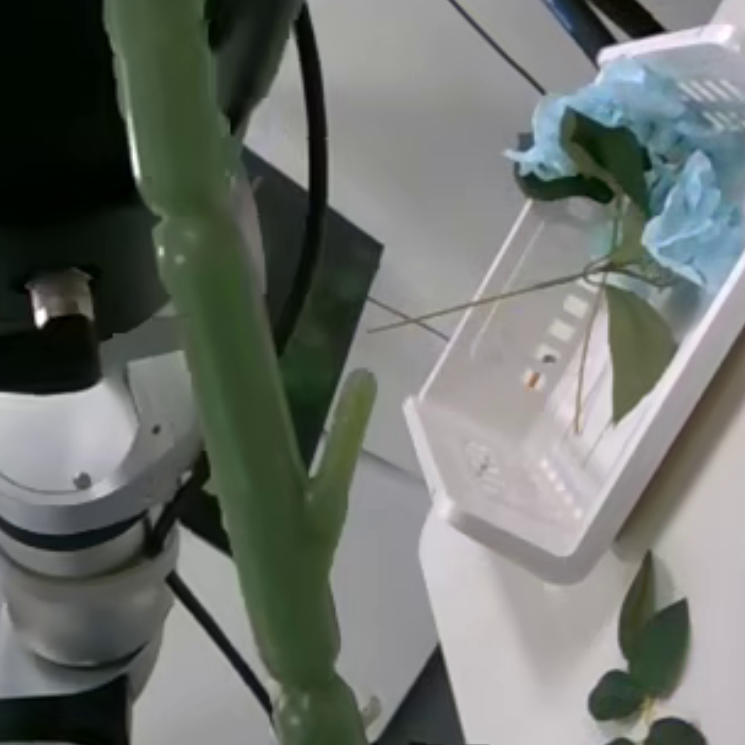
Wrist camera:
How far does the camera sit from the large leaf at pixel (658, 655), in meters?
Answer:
0.550 meters
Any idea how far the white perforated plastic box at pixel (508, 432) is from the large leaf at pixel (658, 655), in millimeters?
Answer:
317 millimeters
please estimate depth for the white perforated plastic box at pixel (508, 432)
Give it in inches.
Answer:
33.6 inches
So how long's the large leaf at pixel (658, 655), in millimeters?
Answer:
52 millimeters
